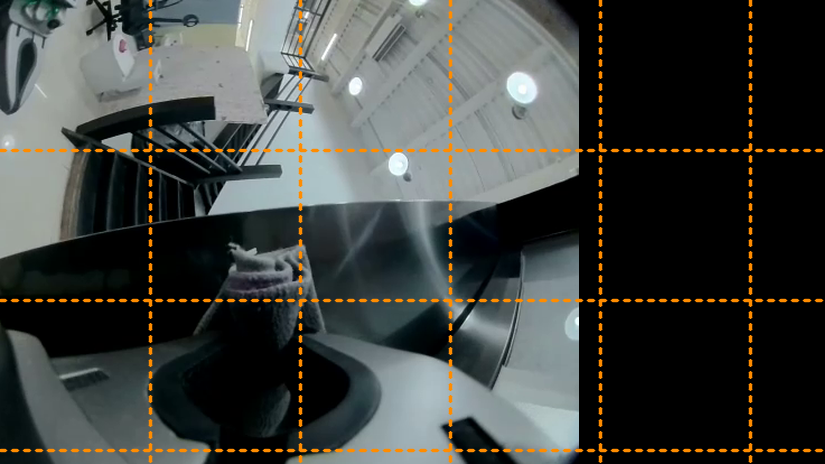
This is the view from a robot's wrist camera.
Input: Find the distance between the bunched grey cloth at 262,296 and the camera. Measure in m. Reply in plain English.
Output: The bunched grey cloth at 262,296 has a depth from the camera of 0.08 metres.
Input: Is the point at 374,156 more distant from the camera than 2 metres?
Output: yes
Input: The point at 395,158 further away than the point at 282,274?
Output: yes
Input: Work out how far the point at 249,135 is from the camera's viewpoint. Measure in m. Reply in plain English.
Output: The point at 249,135 appears at a camera distance of 2.77 metres.
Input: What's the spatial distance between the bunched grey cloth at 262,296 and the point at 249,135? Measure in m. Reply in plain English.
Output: From the bunched grey cloth at 262,296 to the point at 249,135 it is 3.31 metres.
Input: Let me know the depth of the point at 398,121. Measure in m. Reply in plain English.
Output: The estimated depth of the point at 398,121 from the camera is 3.76 metres.
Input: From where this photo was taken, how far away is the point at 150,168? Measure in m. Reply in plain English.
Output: Relative to the camera, the point at 150,168 sits at a depth of 1.47 metres.
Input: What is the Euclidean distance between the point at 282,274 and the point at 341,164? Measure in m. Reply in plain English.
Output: The Euclidean distance from the point at 282,274 to the point at 341,164 measures 4.51 metres.
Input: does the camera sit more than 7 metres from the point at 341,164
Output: no
